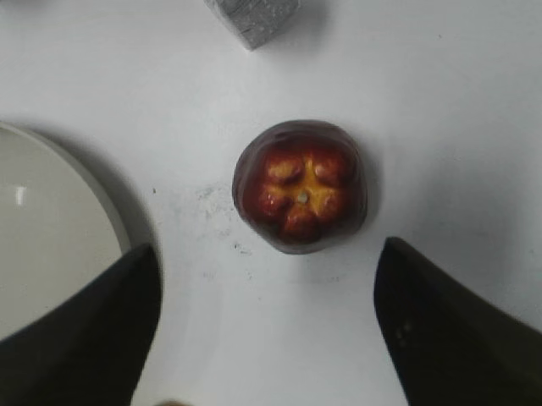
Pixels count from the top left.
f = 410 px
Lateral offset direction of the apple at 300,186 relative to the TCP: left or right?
Right

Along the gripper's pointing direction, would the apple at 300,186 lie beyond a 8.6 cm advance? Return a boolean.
False

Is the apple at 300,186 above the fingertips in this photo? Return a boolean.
True

